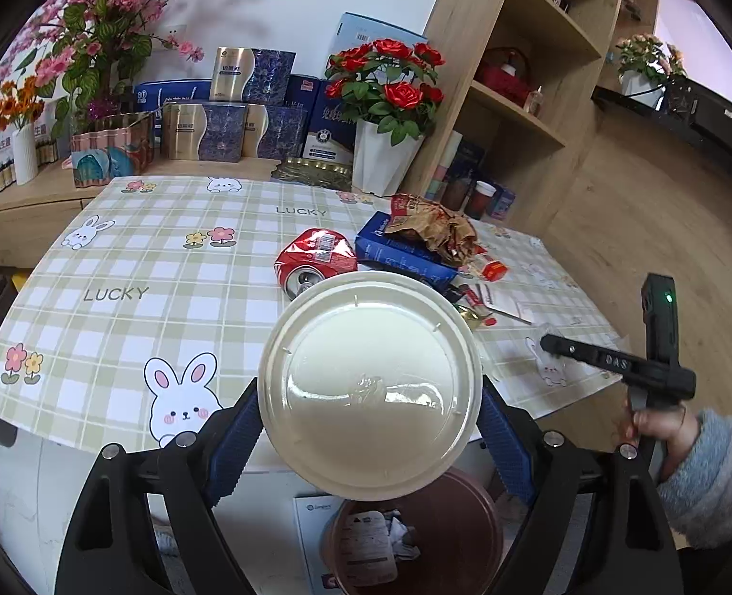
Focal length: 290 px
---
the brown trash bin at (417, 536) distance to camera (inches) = 17.3
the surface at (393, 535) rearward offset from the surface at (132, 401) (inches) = 9.8
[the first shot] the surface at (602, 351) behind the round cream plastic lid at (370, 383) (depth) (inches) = 2.8
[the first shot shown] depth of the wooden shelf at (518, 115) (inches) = 24.7
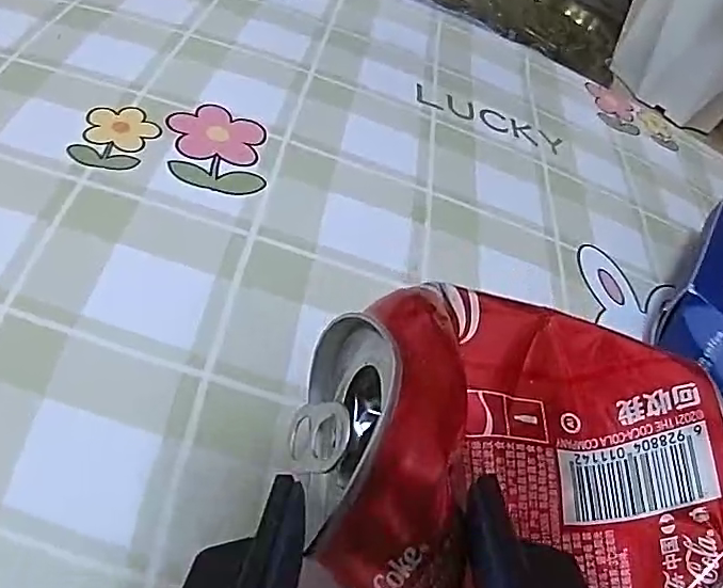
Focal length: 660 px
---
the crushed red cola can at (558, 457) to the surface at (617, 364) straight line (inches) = 1.2
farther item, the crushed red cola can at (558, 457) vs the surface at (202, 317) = surface at (202, 317)
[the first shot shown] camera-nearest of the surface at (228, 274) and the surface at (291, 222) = surface at (228, 274)
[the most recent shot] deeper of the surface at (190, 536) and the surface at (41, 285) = surface at (41, 285)
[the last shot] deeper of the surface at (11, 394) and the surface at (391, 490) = surface at (11, 394)
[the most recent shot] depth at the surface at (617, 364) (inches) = 5.7
